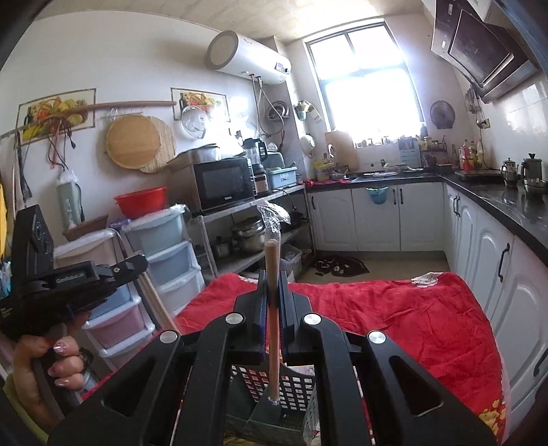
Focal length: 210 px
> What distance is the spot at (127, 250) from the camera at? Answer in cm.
78.5
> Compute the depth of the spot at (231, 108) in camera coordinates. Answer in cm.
168.6
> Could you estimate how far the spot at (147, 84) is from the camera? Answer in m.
1.033
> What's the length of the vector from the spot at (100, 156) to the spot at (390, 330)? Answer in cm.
145.3
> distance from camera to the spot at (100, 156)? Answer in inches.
33.5
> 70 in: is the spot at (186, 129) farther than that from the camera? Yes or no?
No.
